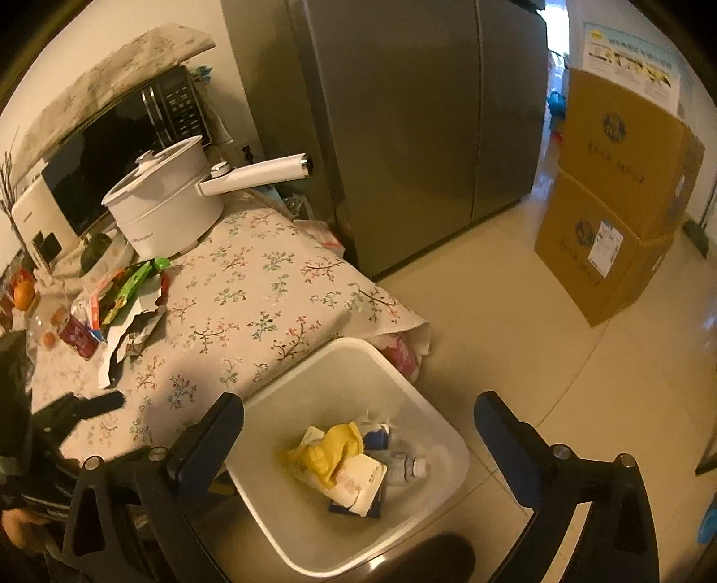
The depth at the spot at x=444, y=133 is 501 mm.
The estimated depth of the spot at x=479, y=416 from the camera is 99 mm.
The depth of the spot at x=210, y=119 is 487 mm.
The depth at the spot at x=306, y=222 is 637 mm.
Of the pair the spot at x=366, y=135 and the spot at x=249, y=139, the one farther out is the spot at x=249, y=139.
The estimated distance from the spot at x=444, y=133 to the spot at x=192, y=475 is 677 mm.
The camera sees the spot at x=192, y=475 at a depth of 62 mm.
